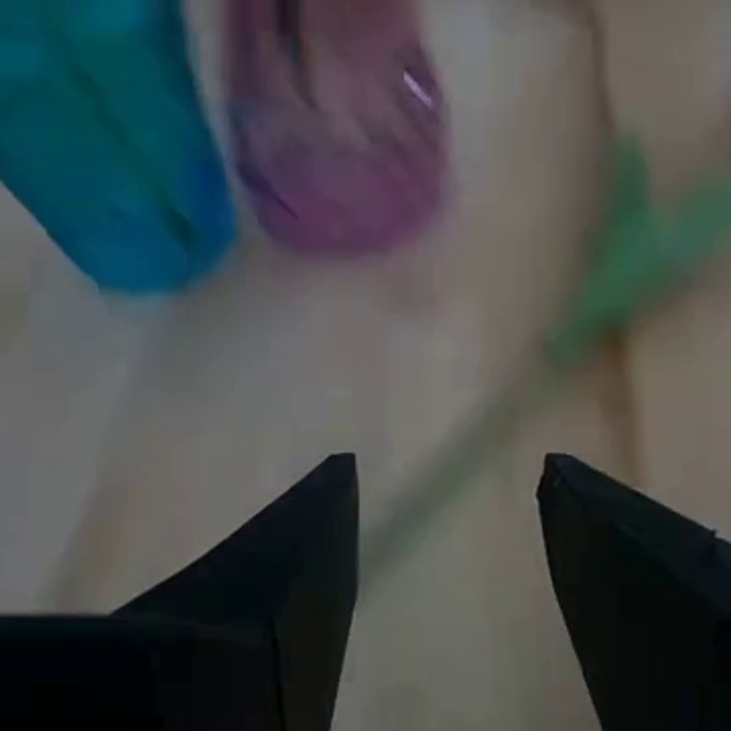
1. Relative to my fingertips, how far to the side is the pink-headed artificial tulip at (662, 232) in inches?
2.6 right
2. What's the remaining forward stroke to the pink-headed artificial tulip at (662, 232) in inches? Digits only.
3.6
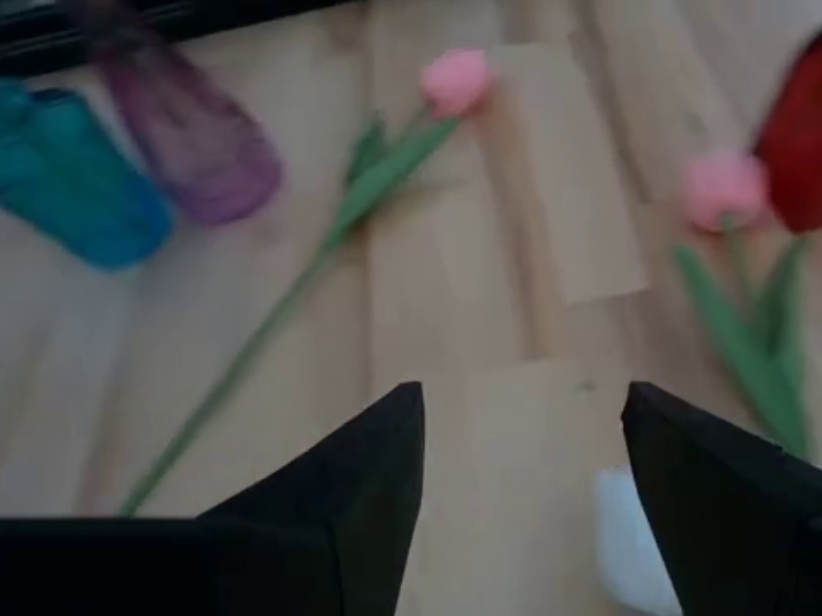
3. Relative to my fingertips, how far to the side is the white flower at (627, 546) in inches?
1.7 right
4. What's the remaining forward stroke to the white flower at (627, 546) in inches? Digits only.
2.4
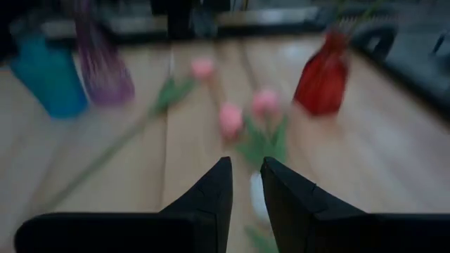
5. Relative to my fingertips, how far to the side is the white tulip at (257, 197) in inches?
0.8 right
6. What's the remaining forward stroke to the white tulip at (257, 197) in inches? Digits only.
3.9
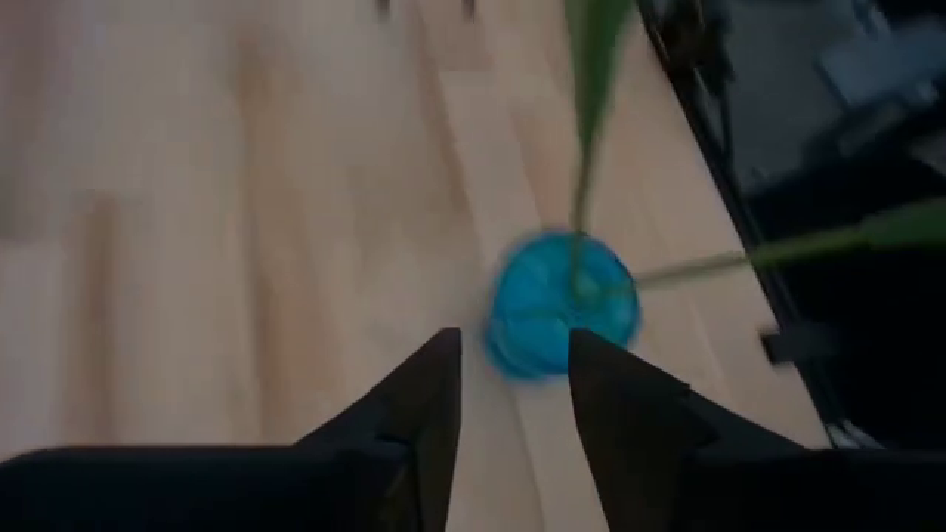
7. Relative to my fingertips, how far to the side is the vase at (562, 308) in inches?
1.1 right
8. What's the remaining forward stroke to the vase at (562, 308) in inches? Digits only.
3.7
